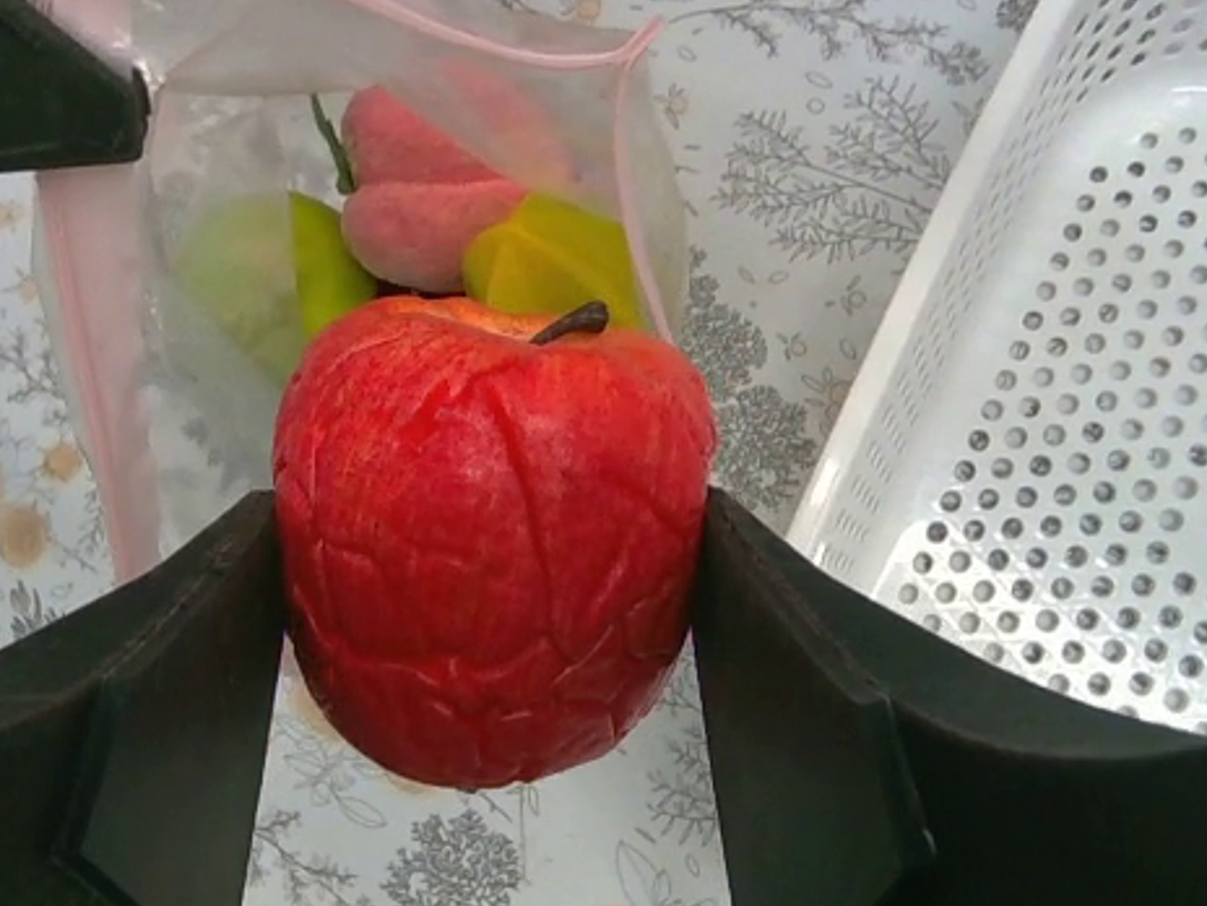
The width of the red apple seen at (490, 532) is 2.1in.
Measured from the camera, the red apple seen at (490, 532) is 4.6in away.
